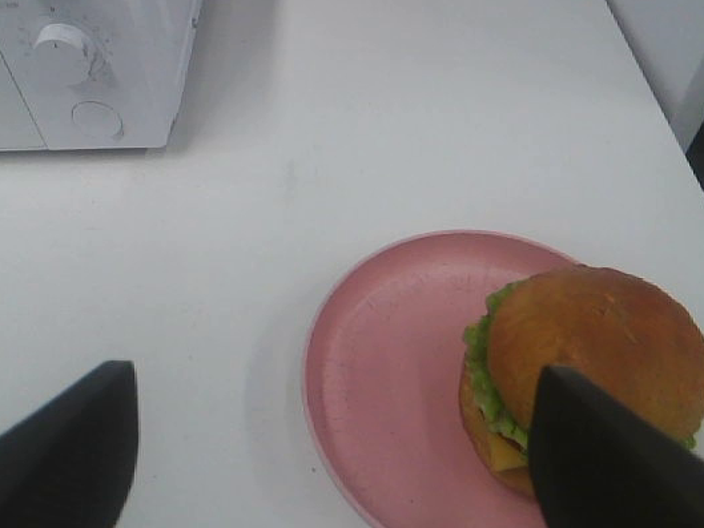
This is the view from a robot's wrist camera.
(1) If you tore the picture into two strips with a vertical tear separating the dial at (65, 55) from the burger, which strip would the dial be on, the right or left strip?
Solution: Left.
(2) To switch this shot from landscape to portrait, suppose you rotate it a quarter turn to the left, counterclockwise. Would the burger then sit above or below the dial?
Solution: Above.
(3) If both were the same real size, which would look bigger in the photo: the burger or the dial?
Solution: The burger.
(4) Suppose the burger and the dial were shifted, keeping their distances from the camera, so it looked straight through both. Which would be in front, the dial or the burger?
Solution: The burger.
